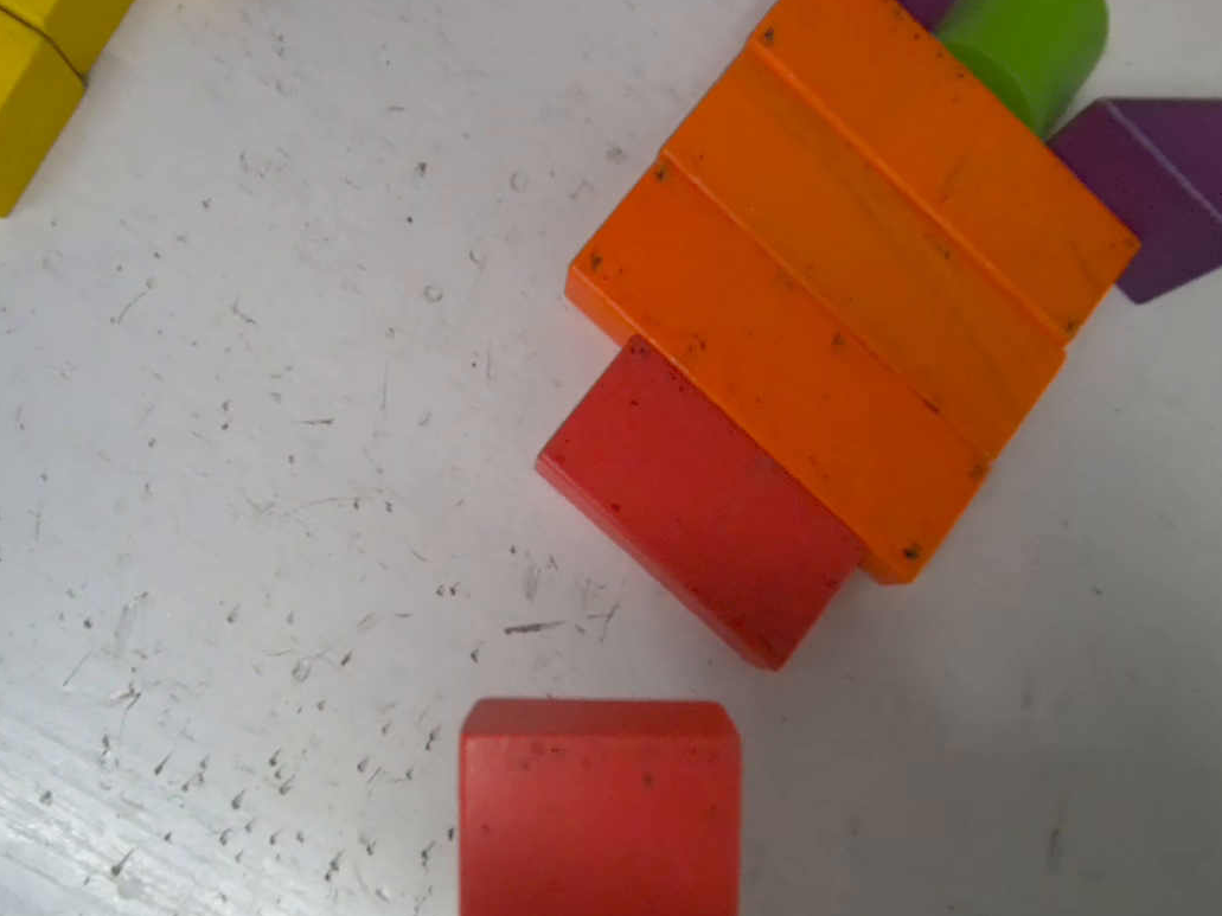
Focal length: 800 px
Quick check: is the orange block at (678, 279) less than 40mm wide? yep
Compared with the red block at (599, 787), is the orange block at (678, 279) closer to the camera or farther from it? farther
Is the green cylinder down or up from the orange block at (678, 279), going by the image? up
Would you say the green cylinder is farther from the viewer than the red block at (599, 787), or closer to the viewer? farther
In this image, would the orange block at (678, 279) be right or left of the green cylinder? left
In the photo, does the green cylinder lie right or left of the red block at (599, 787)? right
